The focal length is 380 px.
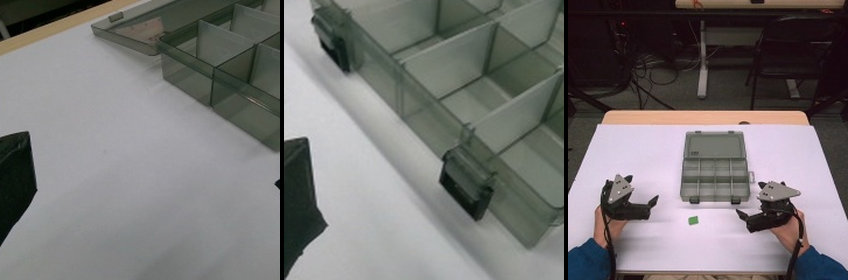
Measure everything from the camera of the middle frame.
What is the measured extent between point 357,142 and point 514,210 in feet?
0.296

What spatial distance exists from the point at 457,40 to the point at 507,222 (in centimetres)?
9.3

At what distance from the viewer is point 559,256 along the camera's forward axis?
16.6cm

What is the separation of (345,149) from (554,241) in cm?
11.2

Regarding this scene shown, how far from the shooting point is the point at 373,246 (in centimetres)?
16.7

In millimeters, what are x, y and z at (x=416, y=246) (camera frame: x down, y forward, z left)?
(47, 168, 3)

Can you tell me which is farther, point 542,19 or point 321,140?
point 542,19

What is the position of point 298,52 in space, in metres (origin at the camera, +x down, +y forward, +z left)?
(-0.054, 0.241, 0.077)

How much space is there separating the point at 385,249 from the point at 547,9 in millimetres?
172

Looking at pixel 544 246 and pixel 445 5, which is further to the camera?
pixel 445 5

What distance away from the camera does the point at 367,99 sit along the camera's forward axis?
0.719 feet

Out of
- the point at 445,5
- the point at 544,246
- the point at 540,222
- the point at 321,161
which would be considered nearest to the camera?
the point at 540,222

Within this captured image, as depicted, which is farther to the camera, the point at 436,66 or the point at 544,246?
the point at 436,66

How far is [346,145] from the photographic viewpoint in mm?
199

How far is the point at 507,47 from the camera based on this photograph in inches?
7.96

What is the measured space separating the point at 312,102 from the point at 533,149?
0.125m

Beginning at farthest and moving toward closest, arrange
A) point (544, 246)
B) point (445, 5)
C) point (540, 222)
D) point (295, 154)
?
point (445, 5) > point (544, 246) > point (540, 222) > point (295, 154)

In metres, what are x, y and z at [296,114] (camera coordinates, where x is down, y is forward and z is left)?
(-0.014, 0.210, 0.068)

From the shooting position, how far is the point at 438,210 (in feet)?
0.585

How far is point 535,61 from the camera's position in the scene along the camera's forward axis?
0.622 ft

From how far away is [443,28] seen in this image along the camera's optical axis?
244 millimetres

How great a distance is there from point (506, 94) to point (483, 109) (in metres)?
0.019

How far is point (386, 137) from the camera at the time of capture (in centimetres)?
20.3
